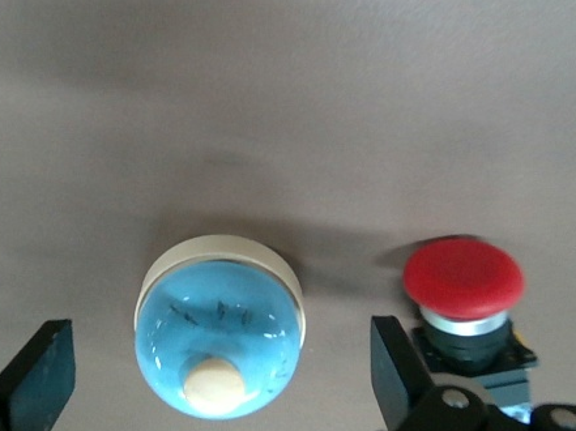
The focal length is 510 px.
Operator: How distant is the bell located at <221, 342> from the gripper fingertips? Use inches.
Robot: 0.3 inches
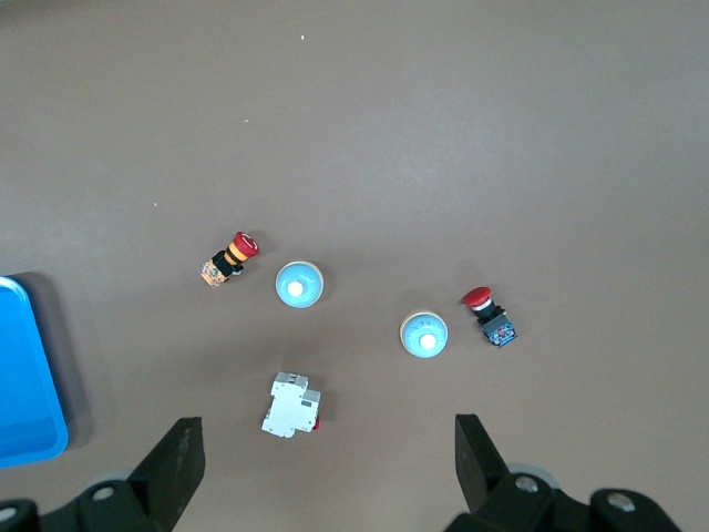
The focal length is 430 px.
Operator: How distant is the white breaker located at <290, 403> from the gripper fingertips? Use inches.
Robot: 17.3 inches
